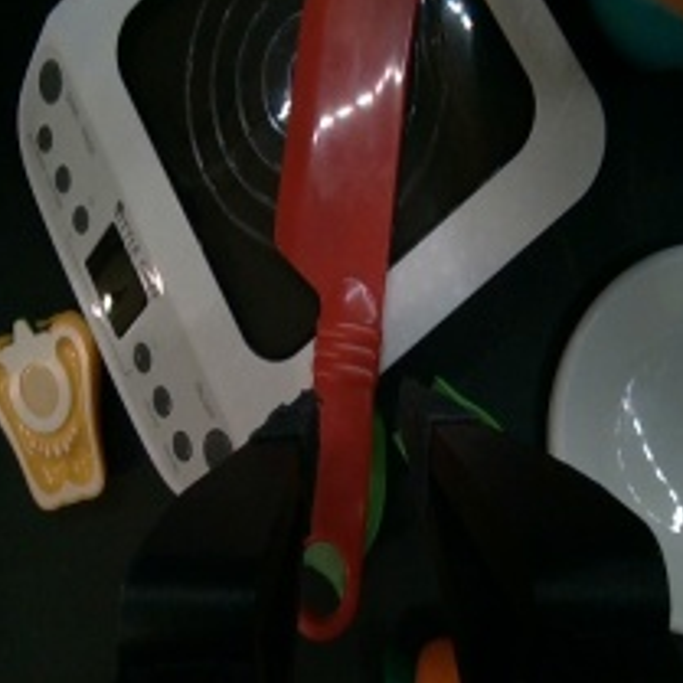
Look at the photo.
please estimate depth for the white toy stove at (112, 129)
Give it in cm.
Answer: Approximately 18.5cm.
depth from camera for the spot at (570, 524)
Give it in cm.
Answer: Approximately 7.6cm.
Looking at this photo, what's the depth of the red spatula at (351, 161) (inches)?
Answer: Approximately 6.5in.
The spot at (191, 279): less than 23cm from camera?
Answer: Yes.
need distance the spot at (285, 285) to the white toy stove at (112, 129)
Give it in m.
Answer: Approximately 0.079m.
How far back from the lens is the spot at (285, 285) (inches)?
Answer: Approximately 6.8in.
